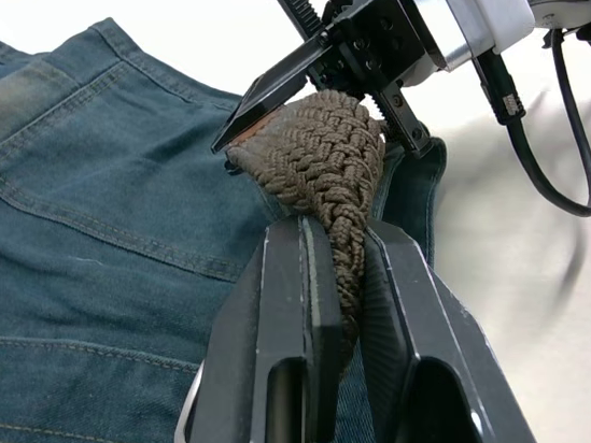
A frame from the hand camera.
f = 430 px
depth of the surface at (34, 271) About 0.223 m
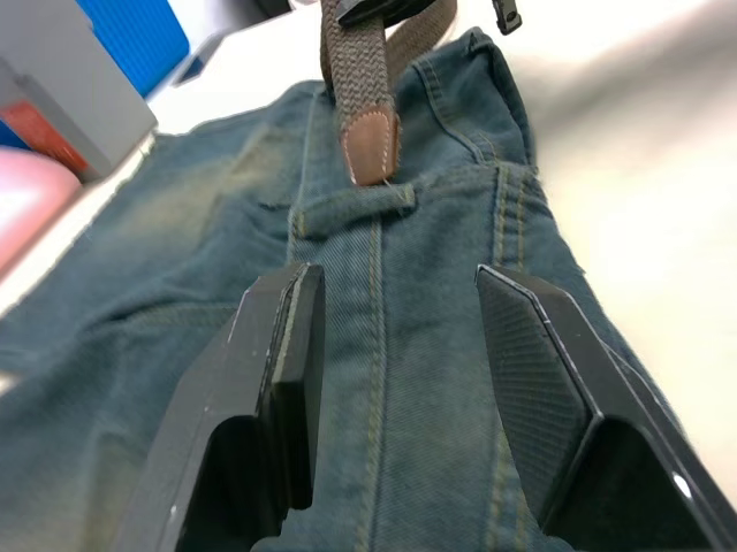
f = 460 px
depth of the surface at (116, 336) About 0.230 m
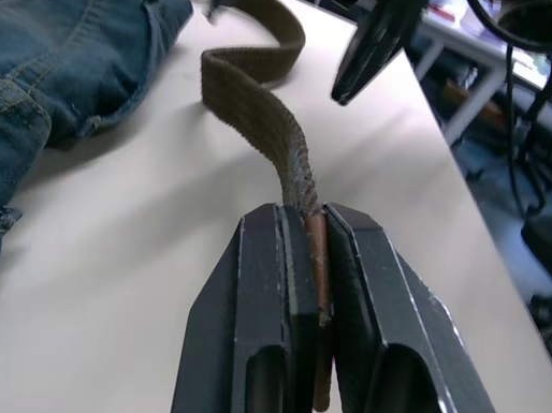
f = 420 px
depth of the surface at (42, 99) About 0.180 m
